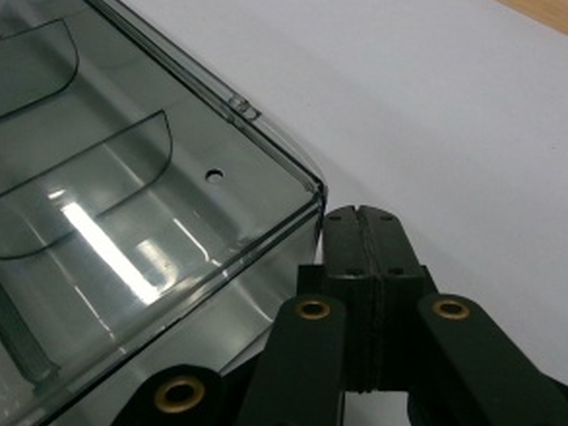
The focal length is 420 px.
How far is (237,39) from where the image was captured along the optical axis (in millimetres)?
187

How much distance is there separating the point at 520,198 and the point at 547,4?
182 mm

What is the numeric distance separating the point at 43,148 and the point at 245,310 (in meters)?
0.086

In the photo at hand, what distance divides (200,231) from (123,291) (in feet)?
0.078

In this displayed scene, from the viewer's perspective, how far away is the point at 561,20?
0.234 meters

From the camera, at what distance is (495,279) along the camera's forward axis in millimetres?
120

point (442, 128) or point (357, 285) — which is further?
point (442, 128)

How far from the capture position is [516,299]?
0.383ft

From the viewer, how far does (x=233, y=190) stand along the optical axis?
0.124 m

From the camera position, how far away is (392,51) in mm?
184

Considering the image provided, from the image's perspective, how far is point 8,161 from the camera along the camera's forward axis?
131 mm

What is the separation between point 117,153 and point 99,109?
0.026 metres

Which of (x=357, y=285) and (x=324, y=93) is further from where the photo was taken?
(x=324, y=93)

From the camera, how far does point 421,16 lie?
7.88 inches

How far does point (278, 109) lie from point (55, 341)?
106 millimetres

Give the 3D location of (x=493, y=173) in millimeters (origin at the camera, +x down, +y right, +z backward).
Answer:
(-14, 75, -143)

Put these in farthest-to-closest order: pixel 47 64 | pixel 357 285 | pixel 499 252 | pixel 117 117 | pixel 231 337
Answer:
1. pixel 47 64
2. pixel 117 117
3. pixel 499 252
4. pixel 231 337
5. pixel 357 285

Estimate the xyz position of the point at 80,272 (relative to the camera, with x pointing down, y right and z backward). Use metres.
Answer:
(0.014, -0.048, -0.104)

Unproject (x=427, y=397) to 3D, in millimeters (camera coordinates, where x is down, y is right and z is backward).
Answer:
(29, 22, -64)

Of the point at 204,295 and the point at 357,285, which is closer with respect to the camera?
the point at 357,285

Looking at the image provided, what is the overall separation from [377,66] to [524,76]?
2.57 inches

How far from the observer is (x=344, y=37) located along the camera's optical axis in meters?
0.189

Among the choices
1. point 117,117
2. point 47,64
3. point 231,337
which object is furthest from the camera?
point 47,64
